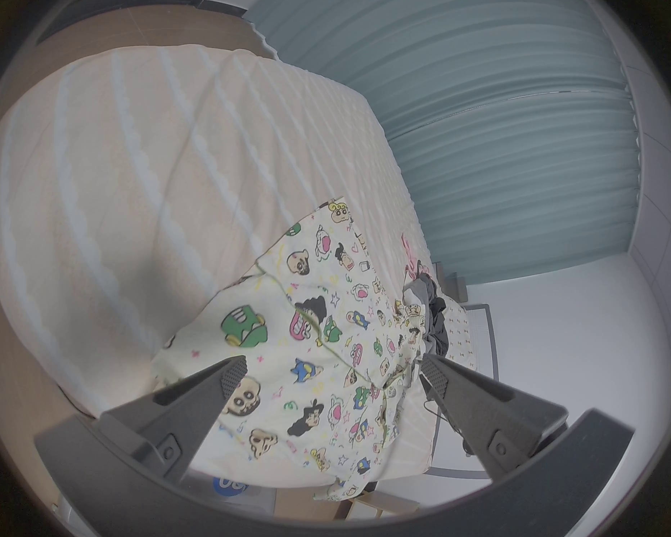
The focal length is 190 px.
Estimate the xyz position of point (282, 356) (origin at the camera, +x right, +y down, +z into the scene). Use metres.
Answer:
(-0.064, 0.105, 0.207)

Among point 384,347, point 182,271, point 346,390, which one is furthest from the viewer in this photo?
point 384,347

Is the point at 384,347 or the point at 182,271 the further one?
the point at 384,347

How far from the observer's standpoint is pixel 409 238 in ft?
2.844

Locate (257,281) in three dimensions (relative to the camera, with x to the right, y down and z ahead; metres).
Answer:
(-0.089, 0.015, 0.204)

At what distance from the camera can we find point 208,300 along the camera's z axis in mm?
159

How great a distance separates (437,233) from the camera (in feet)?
5.218

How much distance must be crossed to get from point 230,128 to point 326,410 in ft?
1.433

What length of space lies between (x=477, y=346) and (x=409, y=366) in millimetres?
1287

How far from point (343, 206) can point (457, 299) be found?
5.994 ft

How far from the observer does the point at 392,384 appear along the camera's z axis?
1.392 feet

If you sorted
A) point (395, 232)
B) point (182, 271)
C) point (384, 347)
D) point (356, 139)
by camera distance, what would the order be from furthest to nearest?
point (395, 232), point (356, 139), point (384, 347), point (182, 271)

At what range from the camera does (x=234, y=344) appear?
0.164 metres

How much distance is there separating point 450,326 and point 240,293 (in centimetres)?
153.4

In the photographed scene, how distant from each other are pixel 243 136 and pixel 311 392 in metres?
0.377

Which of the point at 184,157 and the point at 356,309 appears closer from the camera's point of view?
the point at 184,157

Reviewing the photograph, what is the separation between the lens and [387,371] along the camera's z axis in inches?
16.67

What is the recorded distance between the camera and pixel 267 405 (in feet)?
0.579

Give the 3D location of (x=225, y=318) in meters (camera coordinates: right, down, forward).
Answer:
(-0.108, 0.049, 0.164)

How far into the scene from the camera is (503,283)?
158.1 centimetres

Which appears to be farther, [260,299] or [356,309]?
[356,309]

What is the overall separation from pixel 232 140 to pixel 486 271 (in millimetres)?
2293

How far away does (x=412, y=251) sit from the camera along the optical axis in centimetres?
86.7
